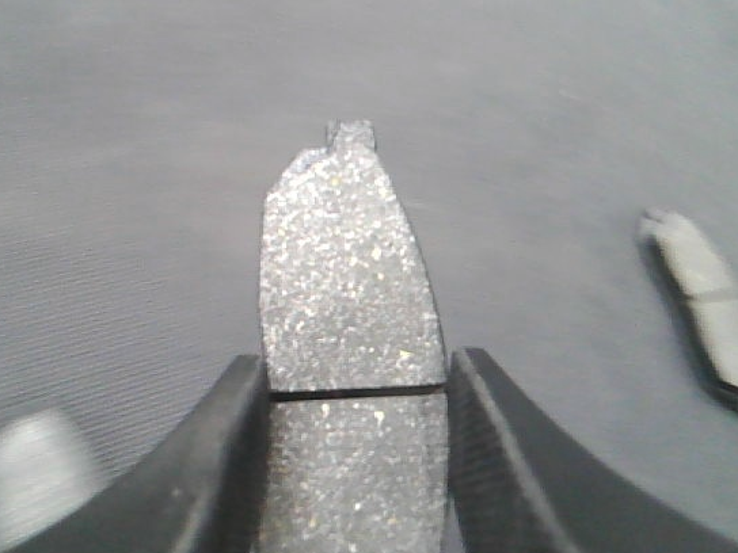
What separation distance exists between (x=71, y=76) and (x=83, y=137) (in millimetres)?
37

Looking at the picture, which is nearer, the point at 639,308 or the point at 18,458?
the point at 18,458

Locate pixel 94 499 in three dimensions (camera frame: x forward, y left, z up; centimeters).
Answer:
(7.3, 2.9, -2.4)

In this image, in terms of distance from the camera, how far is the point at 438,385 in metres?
0.119

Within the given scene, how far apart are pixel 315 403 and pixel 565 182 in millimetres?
297

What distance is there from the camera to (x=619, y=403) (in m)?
0.329

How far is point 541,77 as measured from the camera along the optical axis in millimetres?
410

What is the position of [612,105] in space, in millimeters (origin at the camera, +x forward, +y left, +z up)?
(415, -152, 107)

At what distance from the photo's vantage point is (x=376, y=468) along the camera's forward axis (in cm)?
11.7

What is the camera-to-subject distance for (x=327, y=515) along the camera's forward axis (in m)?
0.117

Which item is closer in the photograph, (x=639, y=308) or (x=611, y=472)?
(x=611, y=472)

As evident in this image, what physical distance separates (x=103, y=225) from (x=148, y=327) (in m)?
0.053

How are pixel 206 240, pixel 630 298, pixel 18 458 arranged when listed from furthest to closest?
pixel 630 298 > pixel 206 240 > pixel 18 458

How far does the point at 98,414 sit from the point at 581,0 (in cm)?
39.6

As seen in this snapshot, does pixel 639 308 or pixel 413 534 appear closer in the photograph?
pixel 413 534

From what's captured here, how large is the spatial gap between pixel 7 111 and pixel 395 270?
0.875 ft

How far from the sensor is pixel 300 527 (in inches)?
4.59

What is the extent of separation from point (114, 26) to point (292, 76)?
0.096 meters

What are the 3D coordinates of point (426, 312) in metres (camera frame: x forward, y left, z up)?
(0.122, -0.010, -0.007)

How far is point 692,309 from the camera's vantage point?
0.351m

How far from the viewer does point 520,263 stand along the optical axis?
0.348 metres

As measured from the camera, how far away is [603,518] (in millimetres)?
71

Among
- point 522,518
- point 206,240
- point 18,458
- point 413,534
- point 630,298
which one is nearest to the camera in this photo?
point 522,518
